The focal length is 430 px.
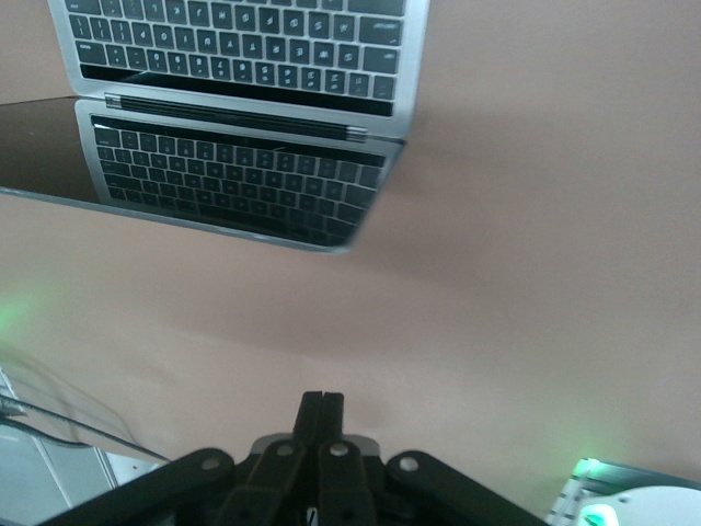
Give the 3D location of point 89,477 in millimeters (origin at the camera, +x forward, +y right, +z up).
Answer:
(753, -474, -381)

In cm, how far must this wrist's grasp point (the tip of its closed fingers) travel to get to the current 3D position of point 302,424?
3.3

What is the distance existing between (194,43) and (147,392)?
0.461 meters

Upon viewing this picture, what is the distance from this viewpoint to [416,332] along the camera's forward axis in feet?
1.410

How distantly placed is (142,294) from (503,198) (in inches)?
15.79

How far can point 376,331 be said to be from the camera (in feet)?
1.445

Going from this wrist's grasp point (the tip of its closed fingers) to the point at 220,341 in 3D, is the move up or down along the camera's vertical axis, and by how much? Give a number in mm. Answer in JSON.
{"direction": "down", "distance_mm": 30}

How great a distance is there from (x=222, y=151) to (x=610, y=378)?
406mm

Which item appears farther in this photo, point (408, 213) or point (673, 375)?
point (673, 375)

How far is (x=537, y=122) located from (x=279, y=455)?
11.60 inches

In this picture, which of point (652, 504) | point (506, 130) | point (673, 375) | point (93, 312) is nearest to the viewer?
point (506, 130)

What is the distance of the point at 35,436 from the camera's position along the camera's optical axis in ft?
2.252

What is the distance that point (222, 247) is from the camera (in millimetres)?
427

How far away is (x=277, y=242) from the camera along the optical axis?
0.166 meters

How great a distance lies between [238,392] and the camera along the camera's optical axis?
0.536 meters

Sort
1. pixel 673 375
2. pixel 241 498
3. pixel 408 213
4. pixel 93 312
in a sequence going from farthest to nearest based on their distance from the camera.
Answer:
pixel 93 312, pixel 673 375, pixel 408 213, pixel 241 498

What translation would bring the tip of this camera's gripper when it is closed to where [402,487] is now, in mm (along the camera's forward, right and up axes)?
(-61, 23, 5)

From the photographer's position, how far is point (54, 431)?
2.247ft

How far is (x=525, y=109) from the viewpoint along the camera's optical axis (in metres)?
0.307

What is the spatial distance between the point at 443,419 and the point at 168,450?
0.435m

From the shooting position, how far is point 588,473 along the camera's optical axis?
47.5 cm

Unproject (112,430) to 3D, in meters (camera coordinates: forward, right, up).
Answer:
(0.652, -0.374, -0.257)

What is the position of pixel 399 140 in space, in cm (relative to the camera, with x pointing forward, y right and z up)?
(33.3, 3.6, 9.7)

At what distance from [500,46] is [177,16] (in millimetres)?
238

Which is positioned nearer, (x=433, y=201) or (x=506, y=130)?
(x=506, y=130)

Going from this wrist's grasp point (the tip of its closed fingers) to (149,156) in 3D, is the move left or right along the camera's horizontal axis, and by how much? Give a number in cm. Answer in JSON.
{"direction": "left", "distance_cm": 12.2}
